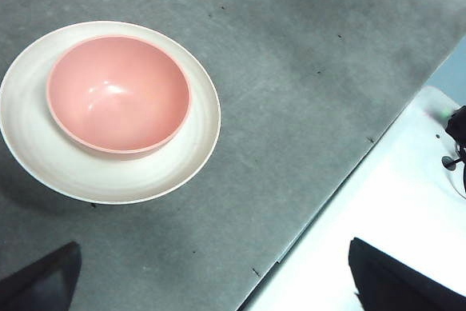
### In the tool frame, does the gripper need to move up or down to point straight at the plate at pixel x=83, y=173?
Down

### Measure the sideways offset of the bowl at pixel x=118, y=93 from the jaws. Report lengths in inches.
4.0 in to the left

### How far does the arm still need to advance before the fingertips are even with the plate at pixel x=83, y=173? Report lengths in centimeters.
Approx. 19.7 cm

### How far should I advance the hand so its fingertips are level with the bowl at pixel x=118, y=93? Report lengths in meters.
Approx. 0.269 m

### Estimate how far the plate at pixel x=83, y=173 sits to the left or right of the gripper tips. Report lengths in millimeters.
120 mm to the left

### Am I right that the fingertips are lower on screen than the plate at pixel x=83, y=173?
Yes

